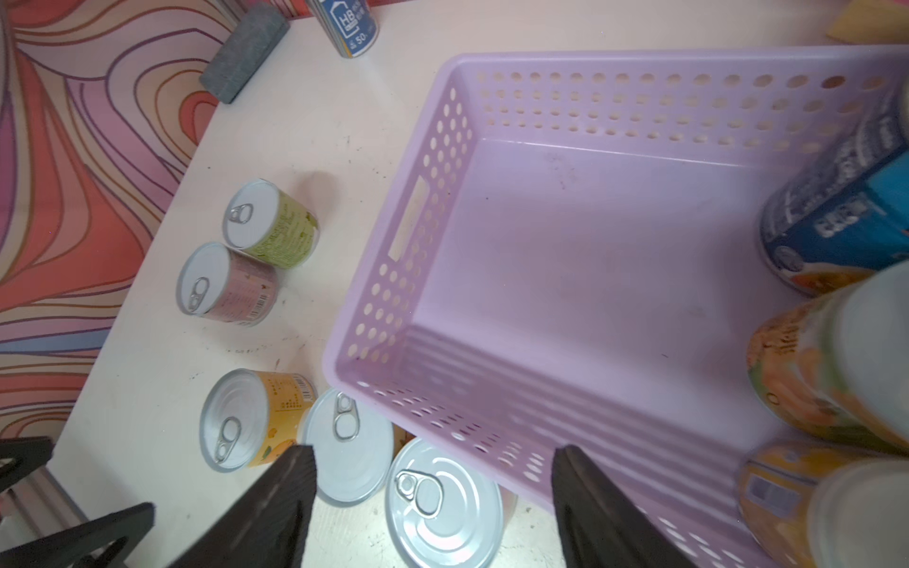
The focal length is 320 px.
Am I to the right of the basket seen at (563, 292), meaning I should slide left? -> no
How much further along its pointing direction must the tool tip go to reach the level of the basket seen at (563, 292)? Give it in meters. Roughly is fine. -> 0.17 m along the approach axis.
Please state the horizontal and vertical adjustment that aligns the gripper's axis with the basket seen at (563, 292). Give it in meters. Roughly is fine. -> Move the gripper 0.10 m to the right and 0.04 m down.
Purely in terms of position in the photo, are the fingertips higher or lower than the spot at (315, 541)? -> The fingertips are higher in the photo.
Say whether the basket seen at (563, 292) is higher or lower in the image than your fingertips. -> The basket seen at (563, 292) is higher in the image.
